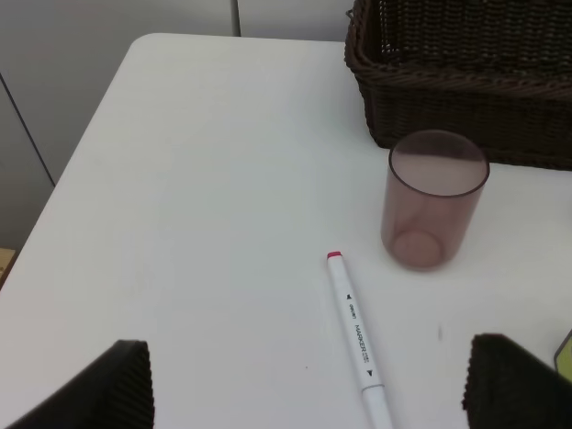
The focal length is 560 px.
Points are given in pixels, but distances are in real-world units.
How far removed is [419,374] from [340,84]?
305 mm

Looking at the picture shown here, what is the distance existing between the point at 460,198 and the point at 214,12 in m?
0.401

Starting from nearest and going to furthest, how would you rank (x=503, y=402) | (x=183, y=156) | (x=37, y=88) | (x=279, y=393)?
(x=503, y=402) → (x=279, y=393) → (x=183, y=156) → (x=37, y=88)

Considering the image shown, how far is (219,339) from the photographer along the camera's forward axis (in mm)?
375

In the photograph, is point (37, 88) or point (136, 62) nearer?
point (136, 62)

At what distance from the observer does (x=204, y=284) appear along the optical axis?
0.404m

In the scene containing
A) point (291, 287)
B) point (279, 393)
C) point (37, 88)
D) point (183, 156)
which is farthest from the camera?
point (37, 88)

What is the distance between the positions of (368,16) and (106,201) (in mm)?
269

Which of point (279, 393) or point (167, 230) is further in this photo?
point (167, 230)

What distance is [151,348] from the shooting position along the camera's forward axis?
1.219 ft

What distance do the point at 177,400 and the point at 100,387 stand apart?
0.910ft

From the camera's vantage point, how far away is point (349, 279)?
393 millimetres

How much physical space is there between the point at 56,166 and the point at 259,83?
46.3 centimetres

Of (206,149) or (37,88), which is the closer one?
(206,149)

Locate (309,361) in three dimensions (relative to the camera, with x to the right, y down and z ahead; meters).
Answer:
(0.015, 0.095, 0.363)

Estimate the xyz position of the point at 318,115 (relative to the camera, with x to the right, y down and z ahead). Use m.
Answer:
(0.030, -0.093, 0.523)

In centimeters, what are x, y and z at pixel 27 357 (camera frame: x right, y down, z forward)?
(-17.0, 9.4, 37.1)

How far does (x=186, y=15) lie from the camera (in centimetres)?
63.1

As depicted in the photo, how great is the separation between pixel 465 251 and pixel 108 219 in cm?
27.7

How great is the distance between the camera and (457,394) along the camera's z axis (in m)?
0.346

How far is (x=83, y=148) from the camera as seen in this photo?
1.649ft

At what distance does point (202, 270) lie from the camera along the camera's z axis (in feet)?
1.352

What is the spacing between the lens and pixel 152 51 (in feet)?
1.963
